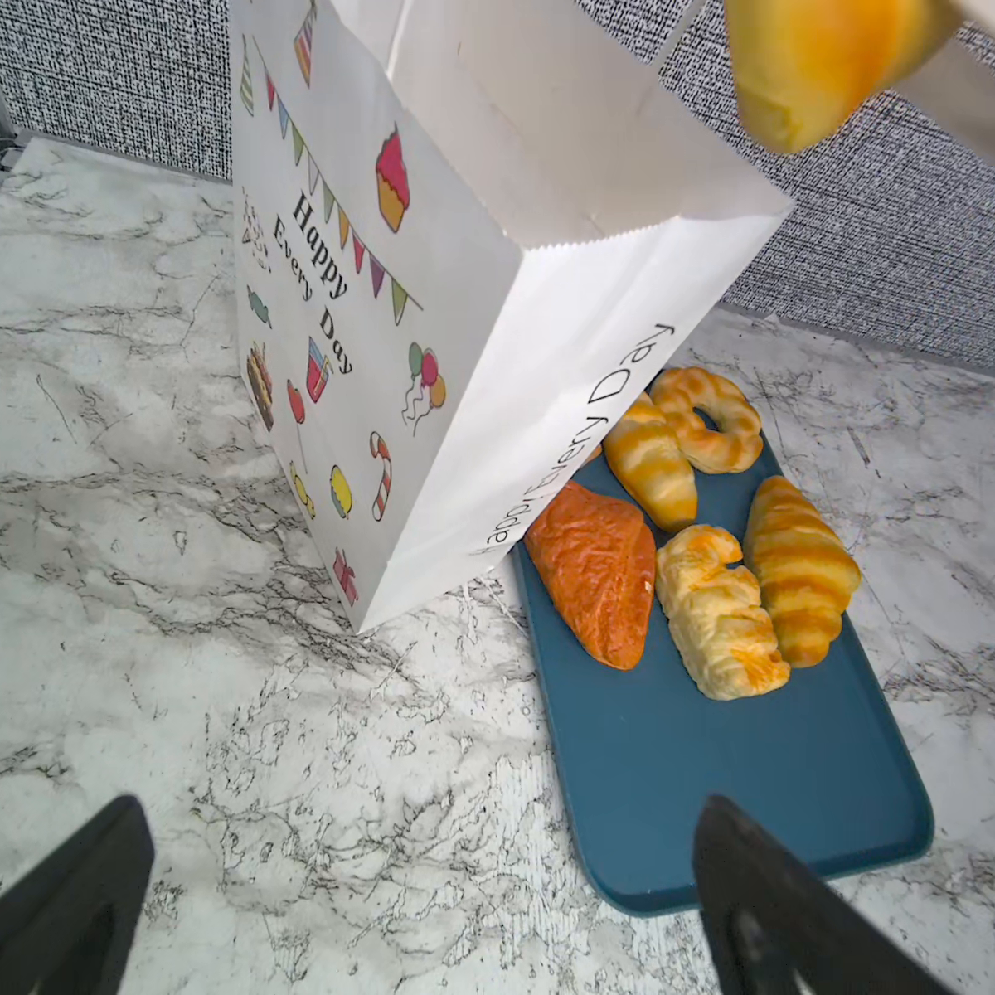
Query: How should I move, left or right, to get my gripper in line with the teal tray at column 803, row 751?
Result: Right.
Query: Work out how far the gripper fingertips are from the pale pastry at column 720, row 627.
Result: About 33.9 cm.
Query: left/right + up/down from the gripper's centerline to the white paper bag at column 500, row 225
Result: Right: 2.2 cm and up: 8.5 cm.
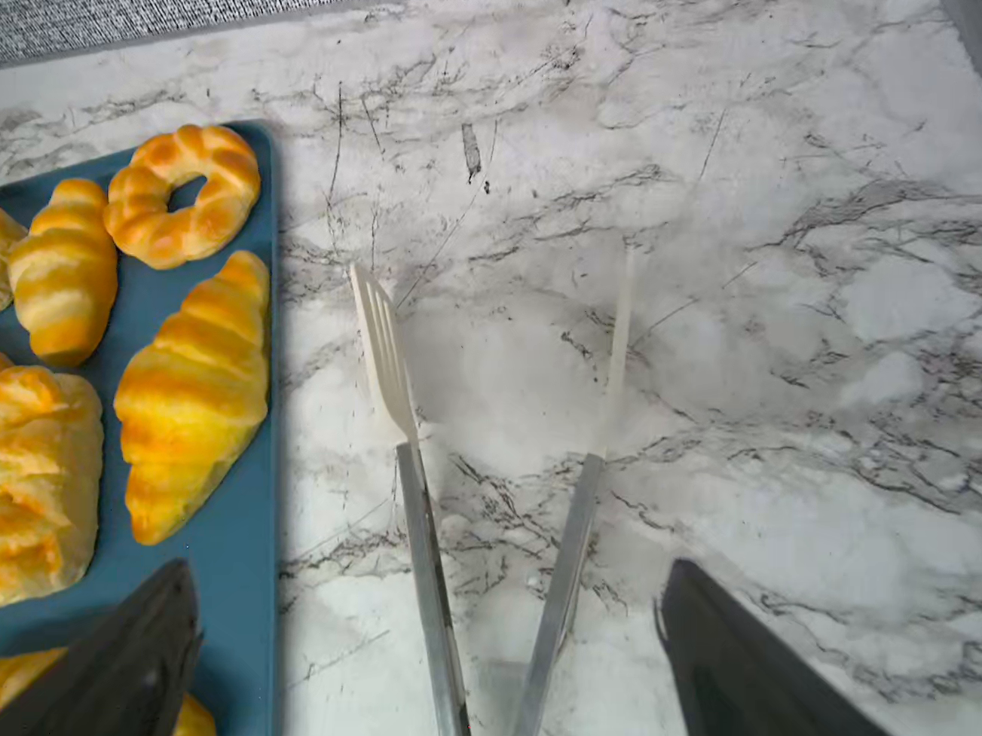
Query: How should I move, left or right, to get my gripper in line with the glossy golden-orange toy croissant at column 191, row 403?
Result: Left.
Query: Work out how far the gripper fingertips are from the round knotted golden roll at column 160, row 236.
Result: About 29.0 cm.
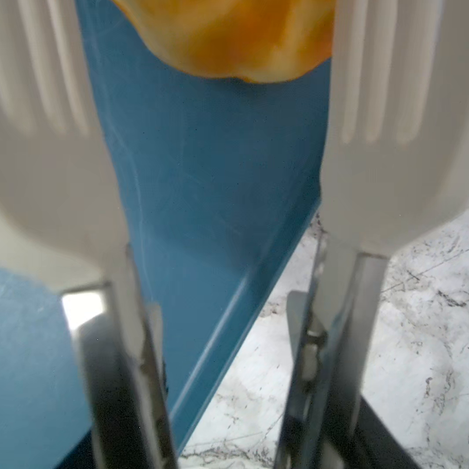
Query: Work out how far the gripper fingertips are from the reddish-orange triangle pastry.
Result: About 9.7 cm.
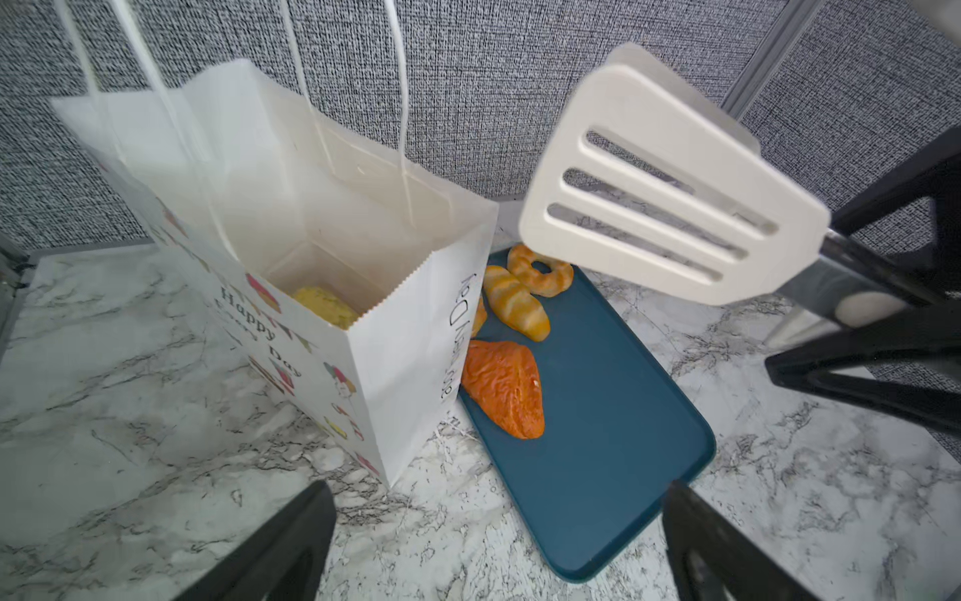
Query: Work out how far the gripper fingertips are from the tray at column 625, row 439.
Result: About 36.7 cm.
